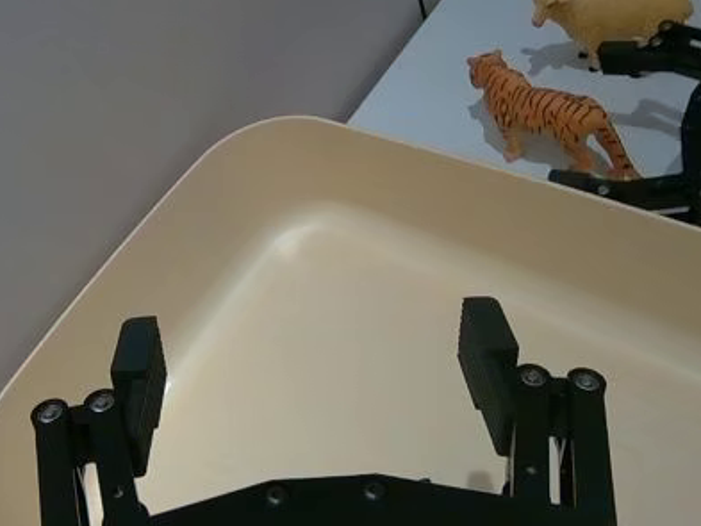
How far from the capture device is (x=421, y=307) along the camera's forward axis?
1.248 ft

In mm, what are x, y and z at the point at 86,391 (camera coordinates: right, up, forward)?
(-125, -61, 327)

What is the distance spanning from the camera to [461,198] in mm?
348

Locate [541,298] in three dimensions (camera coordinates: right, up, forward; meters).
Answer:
(0.092, -0.017, 0.357)

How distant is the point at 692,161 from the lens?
1.048ft

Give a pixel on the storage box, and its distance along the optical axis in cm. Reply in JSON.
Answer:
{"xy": [241, 148], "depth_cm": 36.5}

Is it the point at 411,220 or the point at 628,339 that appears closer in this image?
the point at 628,339

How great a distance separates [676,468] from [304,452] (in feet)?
0.52

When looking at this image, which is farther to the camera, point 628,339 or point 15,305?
point 628,339

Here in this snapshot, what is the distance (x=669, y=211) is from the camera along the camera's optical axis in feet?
1.07

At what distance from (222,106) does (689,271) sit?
23.7 cm

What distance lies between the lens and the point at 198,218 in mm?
359

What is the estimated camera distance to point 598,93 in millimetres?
453

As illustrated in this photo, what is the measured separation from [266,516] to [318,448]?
0.23 m

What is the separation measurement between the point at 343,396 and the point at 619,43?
246 mm

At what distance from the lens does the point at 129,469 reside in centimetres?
14.4

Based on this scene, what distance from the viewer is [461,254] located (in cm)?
37.7
